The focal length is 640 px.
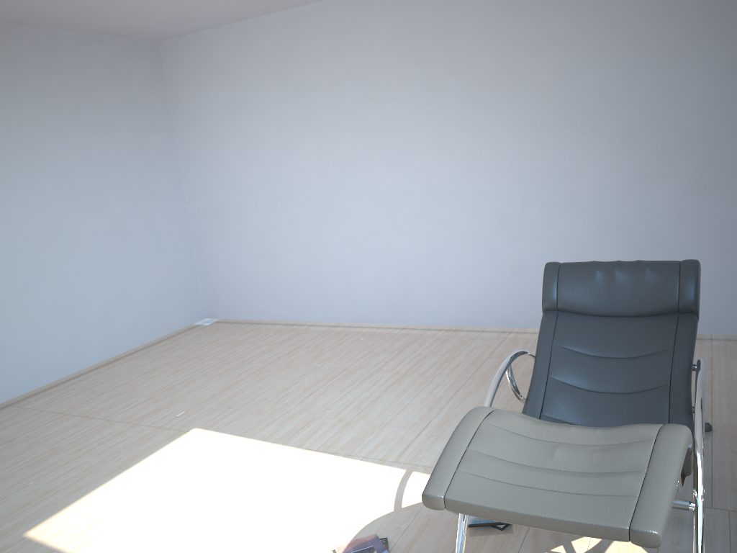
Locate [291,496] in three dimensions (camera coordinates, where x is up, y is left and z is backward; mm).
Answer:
(-1100, 384, -3194)

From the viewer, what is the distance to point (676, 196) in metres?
4.59

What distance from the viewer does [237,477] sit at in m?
3.45

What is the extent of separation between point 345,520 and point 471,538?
59 centimetres

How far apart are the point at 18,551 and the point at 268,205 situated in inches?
153

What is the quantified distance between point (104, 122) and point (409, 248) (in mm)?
3021

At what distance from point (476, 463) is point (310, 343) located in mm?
3954

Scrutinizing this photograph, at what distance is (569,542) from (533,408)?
57 cm

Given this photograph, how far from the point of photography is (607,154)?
474 cm

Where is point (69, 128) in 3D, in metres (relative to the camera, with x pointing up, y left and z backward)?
(1.28, 2.59, -5.52)

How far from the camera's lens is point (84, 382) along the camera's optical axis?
5385mm

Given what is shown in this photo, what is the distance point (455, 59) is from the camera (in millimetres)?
5095

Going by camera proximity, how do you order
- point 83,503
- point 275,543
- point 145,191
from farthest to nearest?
point 145,191 → point 83,503 → point 275,543

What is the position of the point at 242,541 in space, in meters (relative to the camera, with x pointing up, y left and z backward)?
(-1.19, 0.57, -2.87)

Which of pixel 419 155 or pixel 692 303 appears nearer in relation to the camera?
pixel 692 303

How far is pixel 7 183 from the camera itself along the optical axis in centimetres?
504

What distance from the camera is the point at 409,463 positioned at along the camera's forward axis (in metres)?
3.39

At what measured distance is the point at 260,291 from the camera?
6.56m

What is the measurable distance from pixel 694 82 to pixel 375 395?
10.1 feet

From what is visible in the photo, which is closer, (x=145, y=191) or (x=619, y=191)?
(x=619, y=191)

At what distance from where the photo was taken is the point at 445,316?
5.65 m

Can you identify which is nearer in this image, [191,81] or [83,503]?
[83,503]

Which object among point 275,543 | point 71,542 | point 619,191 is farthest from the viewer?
point 619,191
